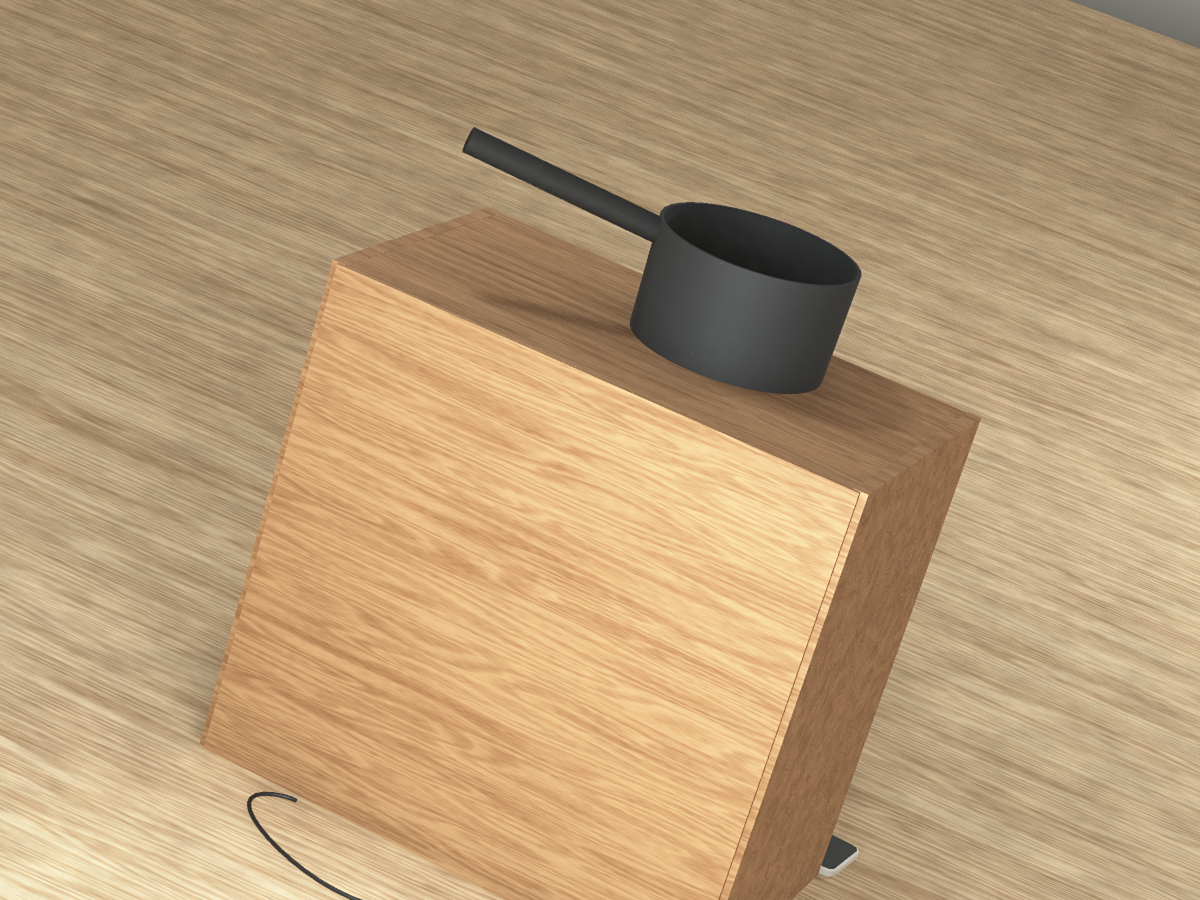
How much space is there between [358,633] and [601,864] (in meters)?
0.272

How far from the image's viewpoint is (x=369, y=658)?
2601 mm

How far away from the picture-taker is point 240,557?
3.061 m

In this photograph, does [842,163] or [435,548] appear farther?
[842,163]

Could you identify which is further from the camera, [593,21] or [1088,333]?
[593,21]

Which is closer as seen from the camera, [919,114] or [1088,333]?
[1088,333]

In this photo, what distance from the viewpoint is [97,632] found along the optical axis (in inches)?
111.31

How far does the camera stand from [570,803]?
255.4 centimetres

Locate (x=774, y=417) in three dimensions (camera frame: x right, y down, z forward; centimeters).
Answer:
(13.6, -2.5, 249.8)

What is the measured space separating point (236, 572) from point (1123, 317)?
2079mm

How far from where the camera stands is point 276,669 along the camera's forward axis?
8.662ft

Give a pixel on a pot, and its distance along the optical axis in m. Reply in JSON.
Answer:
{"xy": [712, 293], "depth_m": 2.518}

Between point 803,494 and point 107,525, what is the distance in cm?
88.3

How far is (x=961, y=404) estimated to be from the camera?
414.1 centimetres

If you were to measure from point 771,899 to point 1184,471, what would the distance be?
164.5 cm

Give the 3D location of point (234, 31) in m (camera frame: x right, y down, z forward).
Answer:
(-0.546, -0.625, 4.788)

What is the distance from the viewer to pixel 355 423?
2559 mm

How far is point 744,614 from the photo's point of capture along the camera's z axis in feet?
8.054
